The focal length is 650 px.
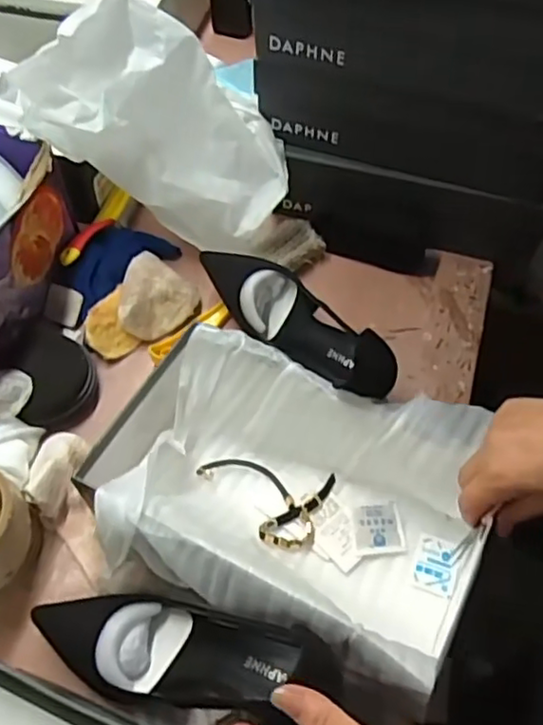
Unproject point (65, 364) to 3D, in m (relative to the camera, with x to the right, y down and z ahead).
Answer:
(-0.193, 0.002, 0.603)

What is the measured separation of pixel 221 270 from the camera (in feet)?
2.157

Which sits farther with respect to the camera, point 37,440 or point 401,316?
point 401,316

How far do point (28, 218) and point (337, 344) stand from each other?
31.3 centimetres

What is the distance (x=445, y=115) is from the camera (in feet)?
1.891

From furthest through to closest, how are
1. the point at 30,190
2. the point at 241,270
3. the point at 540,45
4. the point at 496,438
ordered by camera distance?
the point at 241,270 → the point at 30,190 → the point at 540,45 → the point at 496,438

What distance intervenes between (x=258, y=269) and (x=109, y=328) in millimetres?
163

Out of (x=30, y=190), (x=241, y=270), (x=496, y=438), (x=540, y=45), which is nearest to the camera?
(x=496, y=438)

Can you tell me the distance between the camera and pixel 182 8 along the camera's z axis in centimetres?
89.1

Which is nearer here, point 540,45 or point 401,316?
point 540,45

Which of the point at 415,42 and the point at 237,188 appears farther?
the point at 237,188

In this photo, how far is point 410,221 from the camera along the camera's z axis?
68.3 cm

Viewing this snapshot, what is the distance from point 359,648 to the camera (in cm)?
43.2

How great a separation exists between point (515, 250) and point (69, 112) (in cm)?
46.6

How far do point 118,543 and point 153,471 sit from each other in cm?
6.7

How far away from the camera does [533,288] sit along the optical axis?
1.033m

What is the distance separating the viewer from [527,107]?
21.45 inches

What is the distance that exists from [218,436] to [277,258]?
0.207 m

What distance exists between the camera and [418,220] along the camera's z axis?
0.682 meters

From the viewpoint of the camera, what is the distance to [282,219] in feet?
2.362

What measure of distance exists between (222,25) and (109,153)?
437 millimetres

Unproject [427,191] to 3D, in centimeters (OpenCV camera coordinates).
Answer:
(15.8, -17.4, 65.9)

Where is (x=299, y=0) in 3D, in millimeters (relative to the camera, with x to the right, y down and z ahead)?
(23, -300, 534)
